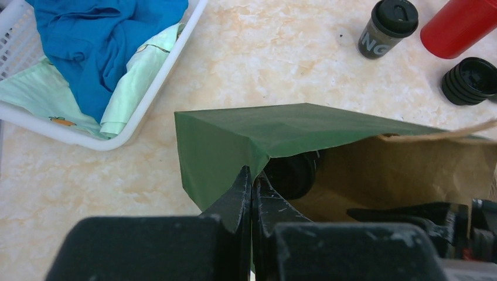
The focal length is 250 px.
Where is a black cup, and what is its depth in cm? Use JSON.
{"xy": [470, 80], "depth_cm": 50.7}
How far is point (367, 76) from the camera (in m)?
0.541
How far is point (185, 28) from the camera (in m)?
0.406
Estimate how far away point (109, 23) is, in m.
0.415
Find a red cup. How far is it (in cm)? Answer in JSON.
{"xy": [461, 23], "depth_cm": 51.1}
